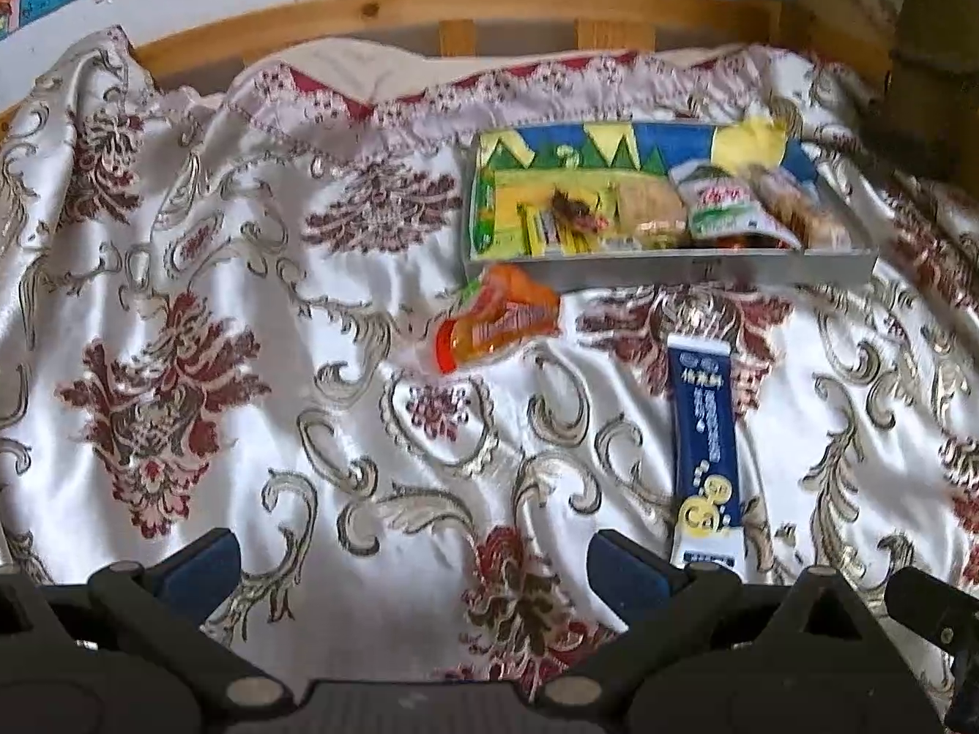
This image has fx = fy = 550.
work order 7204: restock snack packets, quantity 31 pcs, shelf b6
closer one? the wooden bed rail near 411,5 / the orange snack packet near 495,327

the orange snack packet

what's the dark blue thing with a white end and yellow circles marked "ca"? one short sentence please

it's a squeeze tube with a dark blue label.

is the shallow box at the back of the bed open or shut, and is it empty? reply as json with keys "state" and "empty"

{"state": "open", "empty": false}

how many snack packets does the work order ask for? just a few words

31 pcs

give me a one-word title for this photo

bedspread

